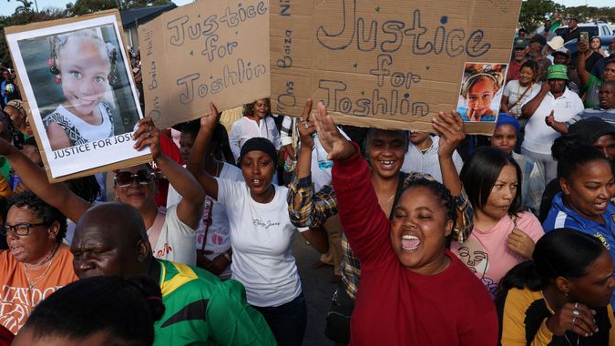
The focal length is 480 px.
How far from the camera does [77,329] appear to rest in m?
1.09

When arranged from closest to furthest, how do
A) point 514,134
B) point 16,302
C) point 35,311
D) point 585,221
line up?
point 35,311 → point 16,302 → point 585,221 → point 514,134

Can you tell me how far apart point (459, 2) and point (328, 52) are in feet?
1.92

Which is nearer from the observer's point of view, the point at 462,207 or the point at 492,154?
the point at 462,207

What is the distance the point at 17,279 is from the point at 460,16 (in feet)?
7.75

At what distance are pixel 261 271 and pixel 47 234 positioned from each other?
1.15 meters

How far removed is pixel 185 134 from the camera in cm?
395

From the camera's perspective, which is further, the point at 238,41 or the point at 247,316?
the point at 238,41

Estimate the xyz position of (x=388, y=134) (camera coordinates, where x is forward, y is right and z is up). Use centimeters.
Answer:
(249, 42, 20)

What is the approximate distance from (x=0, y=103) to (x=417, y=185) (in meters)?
19.7

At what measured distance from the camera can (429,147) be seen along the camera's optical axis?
4.10 m

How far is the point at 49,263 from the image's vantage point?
2380 mm

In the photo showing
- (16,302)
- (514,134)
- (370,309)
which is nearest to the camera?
(370,309)

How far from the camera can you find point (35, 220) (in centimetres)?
239

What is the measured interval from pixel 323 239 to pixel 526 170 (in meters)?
2.23

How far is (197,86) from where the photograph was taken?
247cm

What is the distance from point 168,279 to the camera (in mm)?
1870

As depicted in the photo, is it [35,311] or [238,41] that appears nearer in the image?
[35,311]

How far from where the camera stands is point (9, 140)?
5.24m

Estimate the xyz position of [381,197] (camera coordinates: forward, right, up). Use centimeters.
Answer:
(251, 38, -13)

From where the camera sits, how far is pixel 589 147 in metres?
2.82

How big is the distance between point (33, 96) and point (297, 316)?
184cm

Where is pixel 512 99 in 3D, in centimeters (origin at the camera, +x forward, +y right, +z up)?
(718, 305, 109)
